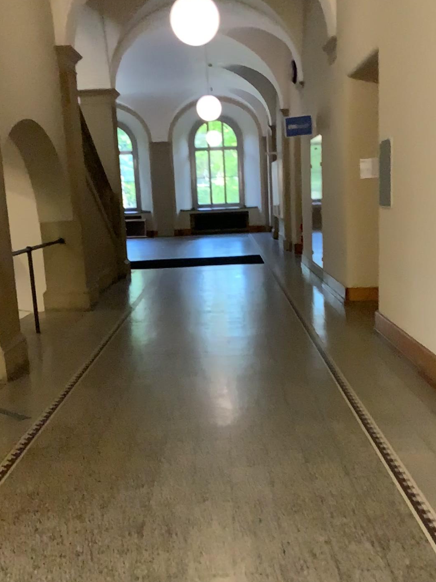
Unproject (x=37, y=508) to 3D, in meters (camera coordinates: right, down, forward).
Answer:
(-0.86, 1.03, 3.15)

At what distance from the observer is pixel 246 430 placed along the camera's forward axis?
4.05 m

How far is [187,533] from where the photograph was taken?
9.37 feet

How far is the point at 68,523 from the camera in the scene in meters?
2.98

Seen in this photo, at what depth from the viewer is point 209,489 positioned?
129 inches

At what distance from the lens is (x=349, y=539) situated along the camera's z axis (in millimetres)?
2734

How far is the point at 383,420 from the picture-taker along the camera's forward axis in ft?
13.3

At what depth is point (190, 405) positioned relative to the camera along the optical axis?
179 inches

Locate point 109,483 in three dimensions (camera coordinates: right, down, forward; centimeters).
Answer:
(-56, 99, 339)

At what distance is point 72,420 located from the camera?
4323 mm

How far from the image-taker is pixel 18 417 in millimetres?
4412

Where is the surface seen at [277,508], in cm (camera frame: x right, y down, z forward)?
(28, 100, 304)
